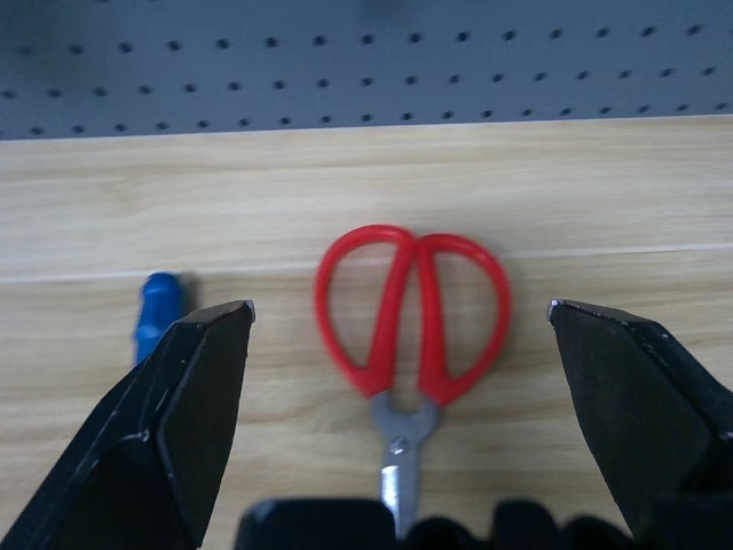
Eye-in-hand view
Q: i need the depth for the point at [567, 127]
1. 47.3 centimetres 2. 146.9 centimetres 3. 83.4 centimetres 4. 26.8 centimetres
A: 4.
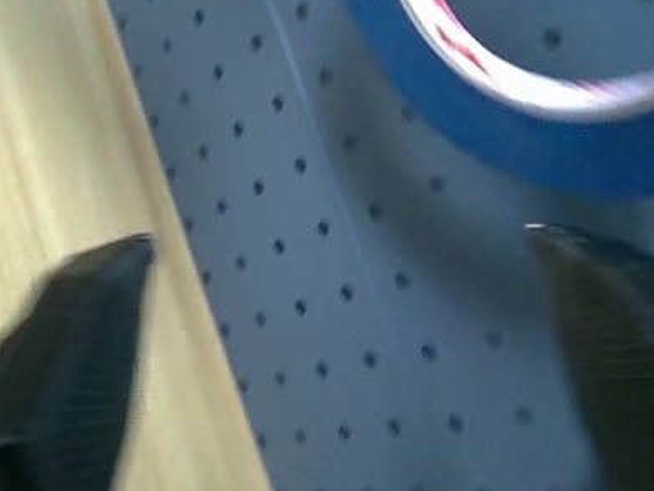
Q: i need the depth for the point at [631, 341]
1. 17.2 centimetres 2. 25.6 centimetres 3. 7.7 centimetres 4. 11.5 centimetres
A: 3.
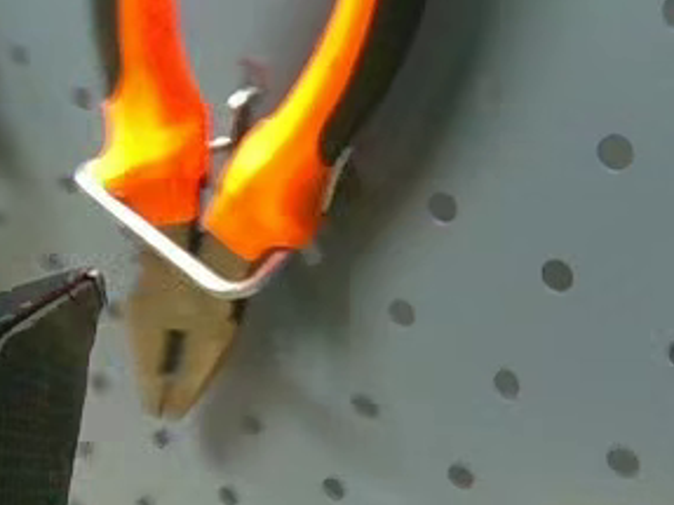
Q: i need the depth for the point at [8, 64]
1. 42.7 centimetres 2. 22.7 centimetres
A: 2.
